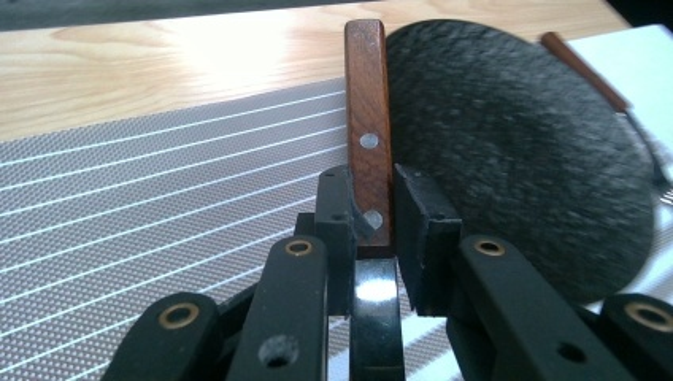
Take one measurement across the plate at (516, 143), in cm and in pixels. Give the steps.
Actual span ≈ 20.5 cm
Opposite edges: (393, 33), (643, 261)
Span in pixels = √((643 − 393)² + (261 − 33)²) = 338 px
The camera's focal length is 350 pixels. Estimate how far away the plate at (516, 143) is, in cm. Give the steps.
Distance = focal length × actual span ÷ span in pixels = 350 × 20.5 ÷ 338 = 21.2 cm
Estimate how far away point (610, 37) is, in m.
0.357
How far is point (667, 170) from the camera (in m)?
0.277
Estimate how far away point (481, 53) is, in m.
0.259
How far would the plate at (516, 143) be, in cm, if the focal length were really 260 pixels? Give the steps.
Distance = focal length × actual span ÷ span in pixels = 260 × 20.5 ÷ 338 = 15.8 cm
